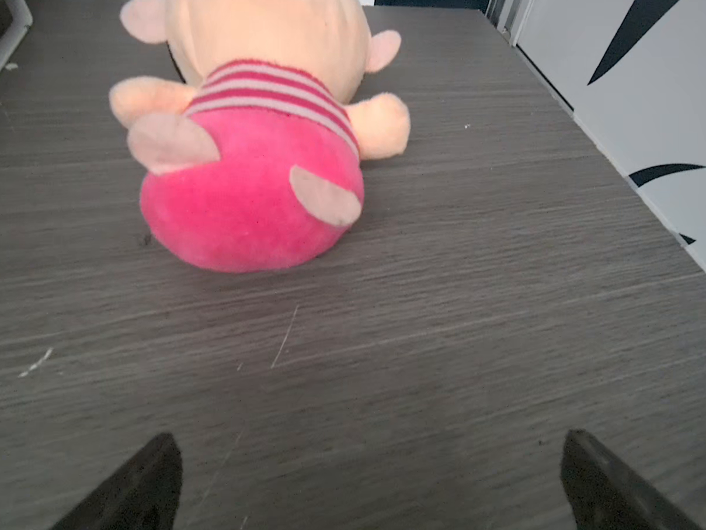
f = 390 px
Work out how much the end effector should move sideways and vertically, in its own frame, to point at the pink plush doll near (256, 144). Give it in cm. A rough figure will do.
left 4; up 5

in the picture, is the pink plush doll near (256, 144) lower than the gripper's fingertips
no

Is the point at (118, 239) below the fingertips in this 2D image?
no

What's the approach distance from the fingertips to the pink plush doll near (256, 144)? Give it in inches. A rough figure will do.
3

